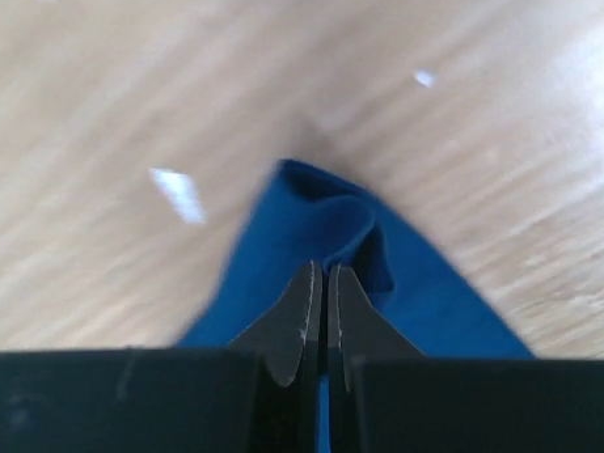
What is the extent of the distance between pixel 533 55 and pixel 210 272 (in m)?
0.17

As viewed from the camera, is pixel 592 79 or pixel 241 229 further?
pixel 241 229

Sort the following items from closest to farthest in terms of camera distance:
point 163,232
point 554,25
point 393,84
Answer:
point 554,25
point 393,84
point 163,232

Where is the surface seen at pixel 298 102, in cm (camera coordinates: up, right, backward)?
(4.9, -0.1, -20.4)

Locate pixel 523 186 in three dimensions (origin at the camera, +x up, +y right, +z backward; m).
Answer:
(0.015, 0.084, -0.190)

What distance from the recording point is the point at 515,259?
200mm

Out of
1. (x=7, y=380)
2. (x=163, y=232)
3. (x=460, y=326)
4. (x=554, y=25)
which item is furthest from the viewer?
(x=163, y=232)

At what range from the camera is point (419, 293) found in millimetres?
216

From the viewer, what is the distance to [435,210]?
0.666 ft

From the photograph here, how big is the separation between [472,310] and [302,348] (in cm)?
14.9

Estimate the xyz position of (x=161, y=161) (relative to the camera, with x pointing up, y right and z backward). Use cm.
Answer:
(2.9, -6.2, -23.2)

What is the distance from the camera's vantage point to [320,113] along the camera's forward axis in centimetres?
20.3

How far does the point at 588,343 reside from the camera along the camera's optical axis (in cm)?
20.3

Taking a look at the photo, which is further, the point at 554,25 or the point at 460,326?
the point at 460,326

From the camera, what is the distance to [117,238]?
0.25 metres

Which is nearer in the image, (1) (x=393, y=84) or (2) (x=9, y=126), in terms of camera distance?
(1) (x=393, y=84)

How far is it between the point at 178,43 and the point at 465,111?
0.387 feet

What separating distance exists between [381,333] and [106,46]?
188 mm

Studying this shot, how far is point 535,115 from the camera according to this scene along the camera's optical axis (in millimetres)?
180

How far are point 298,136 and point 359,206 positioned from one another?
0.04 m

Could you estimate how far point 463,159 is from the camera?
193mm

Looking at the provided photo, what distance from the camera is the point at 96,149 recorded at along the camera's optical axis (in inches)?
9.42

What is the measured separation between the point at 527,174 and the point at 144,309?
19.1cm
